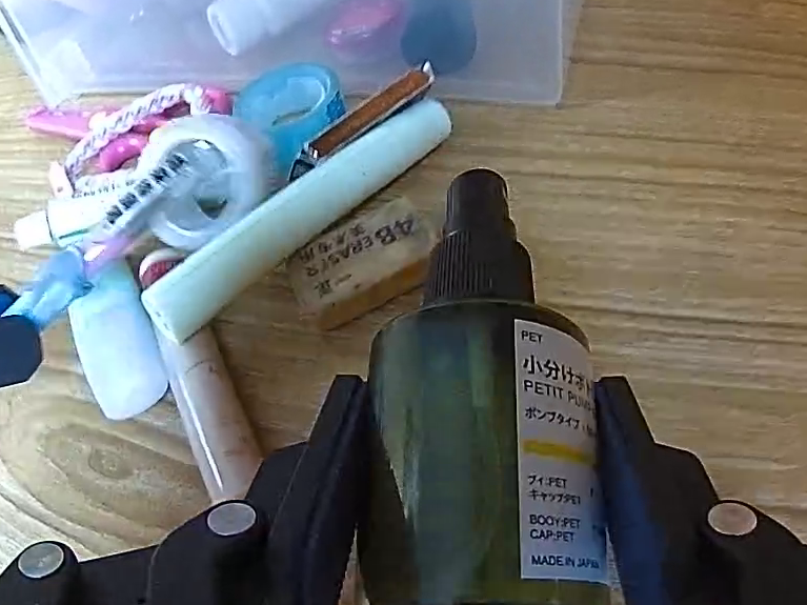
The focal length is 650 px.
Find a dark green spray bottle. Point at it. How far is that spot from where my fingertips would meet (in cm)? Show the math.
Where the fingertips would meet: pixel (480, 415), depth ≈ 12.9 cm
Dark green spray bottle: pixel (484, 523), depth ≈ 8.2 cm
Ahead = object depth - fingertip depth = 8.2 - 12.9 = -4.7 cm
Right of the fingertips ≈ 0.0 cm
Down from the fingertips ≈ 0.2 cm
Distance = sqrt(ahead^2 + right^2 + down^2) = sqrt((-4.7)^2 + 0.0^2 + 0.2^2) = 4.7 cm
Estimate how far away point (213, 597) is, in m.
0.06
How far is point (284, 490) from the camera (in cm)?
8.4
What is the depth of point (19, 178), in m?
0.24
